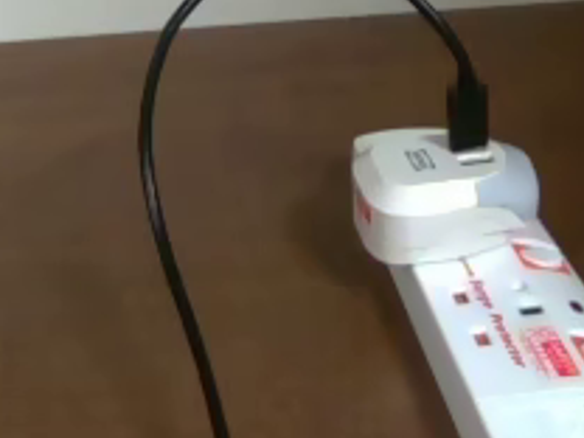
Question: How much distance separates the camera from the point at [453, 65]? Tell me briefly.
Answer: It's 0.576 m away.

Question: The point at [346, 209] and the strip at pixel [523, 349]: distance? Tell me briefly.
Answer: My estimate is 0.135 m.

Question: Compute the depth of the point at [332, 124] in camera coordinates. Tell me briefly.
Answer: It's roughly 0.511 m from the lens.

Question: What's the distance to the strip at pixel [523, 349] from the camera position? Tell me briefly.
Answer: It's roughly 0.329 m from the lens.

